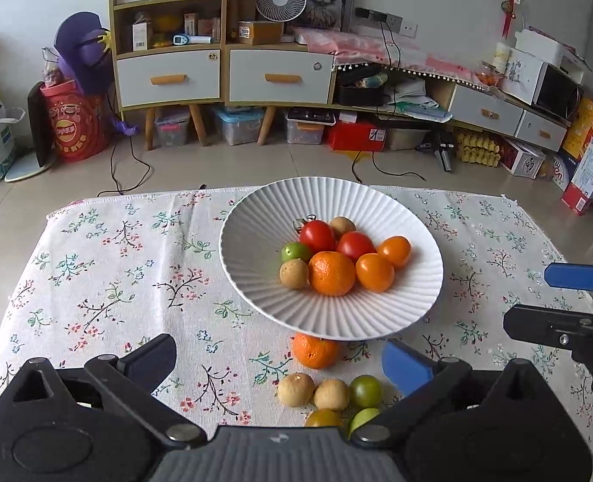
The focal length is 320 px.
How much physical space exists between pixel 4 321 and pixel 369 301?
0.37m

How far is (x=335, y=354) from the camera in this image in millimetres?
235

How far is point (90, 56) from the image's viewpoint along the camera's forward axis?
2.721 ft

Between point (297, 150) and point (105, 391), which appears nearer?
point (105, 391)

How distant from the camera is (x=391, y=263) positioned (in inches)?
10.99

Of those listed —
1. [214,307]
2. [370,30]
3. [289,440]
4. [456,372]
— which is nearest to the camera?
[289,440]

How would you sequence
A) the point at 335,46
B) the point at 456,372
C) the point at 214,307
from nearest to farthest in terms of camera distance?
the point at 456,372 < the point at 214,307 < the point at 335,46

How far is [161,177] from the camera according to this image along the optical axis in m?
1.01

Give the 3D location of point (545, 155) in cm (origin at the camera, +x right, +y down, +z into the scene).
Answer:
(142.4, -51.5, 138.3)

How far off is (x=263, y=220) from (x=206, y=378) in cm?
16.6

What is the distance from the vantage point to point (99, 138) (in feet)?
3.53

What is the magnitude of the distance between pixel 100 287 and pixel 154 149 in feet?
3.33

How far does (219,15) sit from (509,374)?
1245 mm

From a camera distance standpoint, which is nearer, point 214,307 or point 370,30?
point 214,307

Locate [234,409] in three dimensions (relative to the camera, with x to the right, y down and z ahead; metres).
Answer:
(-0.045, 0.123, 0.211)

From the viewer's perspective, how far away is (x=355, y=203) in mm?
361

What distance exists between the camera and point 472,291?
0.32 meters

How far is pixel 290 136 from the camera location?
4.065ft

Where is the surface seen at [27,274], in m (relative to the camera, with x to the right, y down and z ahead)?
(-0.304, 0.032, 0.270)

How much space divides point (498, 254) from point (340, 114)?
96.6 cm

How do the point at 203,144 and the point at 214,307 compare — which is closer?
the point at 214,307

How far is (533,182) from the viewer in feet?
4.81

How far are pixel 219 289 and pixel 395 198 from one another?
0.27 metres
